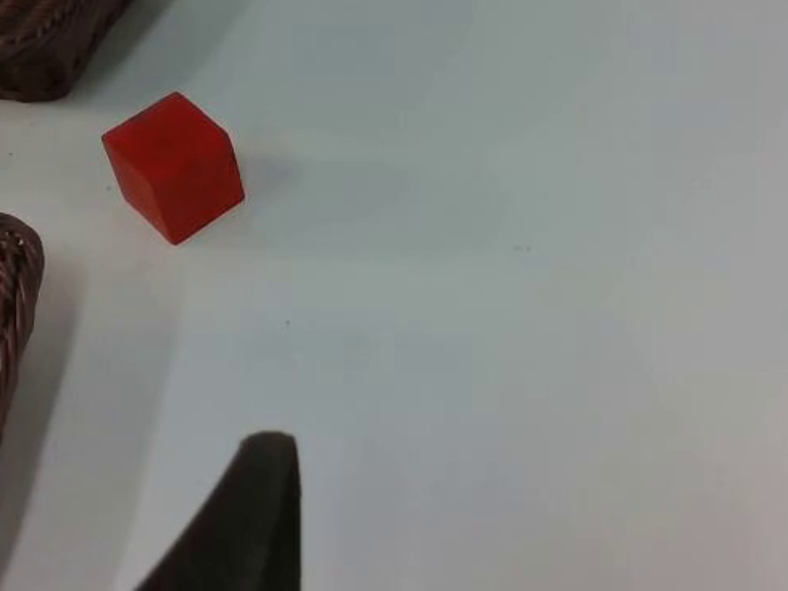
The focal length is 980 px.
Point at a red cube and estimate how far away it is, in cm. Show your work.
Location: (174, 166)
Edges: (143, 111), (210, 223)
Size in pixels = √((210 − 143)² + (223 − 111)²) = 131 px
True size ≈ 6.7 cm
Depth = focal length × true size ÷ size in pixels = 980 × 6.7 ÷ 131 = 50.1 cm
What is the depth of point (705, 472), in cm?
40.6
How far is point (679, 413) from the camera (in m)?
0.42
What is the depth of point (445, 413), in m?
0.43
